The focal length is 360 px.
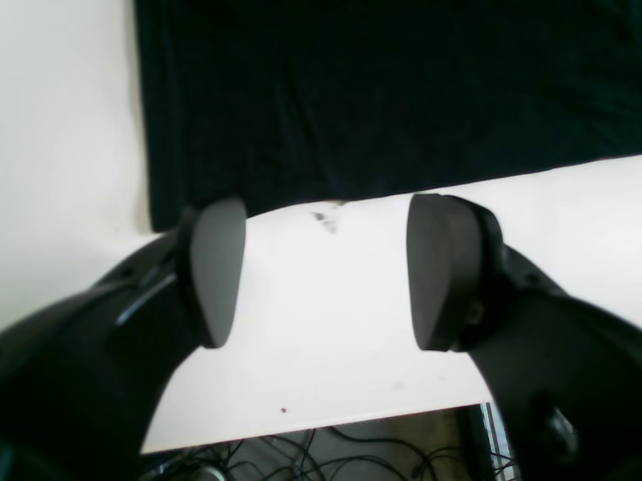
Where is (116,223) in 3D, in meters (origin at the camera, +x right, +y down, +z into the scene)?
(-0.104, -0.009, 0.188)

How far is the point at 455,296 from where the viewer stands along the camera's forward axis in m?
0.078

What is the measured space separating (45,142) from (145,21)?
85 millimetres

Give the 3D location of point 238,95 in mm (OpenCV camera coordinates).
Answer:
(-42, -75, 190)

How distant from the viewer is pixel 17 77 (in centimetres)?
20.4

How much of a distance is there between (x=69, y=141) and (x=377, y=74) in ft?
0.544

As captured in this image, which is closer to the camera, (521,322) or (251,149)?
(521,322)

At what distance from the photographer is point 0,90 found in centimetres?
20.4

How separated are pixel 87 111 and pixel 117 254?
0.080 meters

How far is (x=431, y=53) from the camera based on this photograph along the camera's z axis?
18.7 centimetres

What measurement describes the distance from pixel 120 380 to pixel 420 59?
7.51 inches

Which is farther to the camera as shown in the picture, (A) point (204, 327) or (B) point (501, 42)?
(B) point (501, 42)

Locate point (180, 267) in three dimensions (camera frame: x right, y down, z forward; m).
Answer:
(-0.030, 0.006, 0.080)

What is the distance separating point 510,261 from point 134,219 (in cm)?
17.5

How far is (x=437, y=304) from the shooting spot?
8.3 centimetres

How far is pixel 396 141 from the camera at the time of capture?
0.598ft

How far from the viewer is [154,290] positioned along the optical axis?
7.5cm

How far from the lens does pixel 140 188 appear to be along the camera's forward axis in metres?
0.189

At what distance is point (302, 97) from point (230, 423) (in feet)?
0.538

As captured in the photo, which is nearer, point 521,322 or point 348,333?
point 521,322

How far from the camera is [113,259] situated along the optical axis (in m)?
0.186
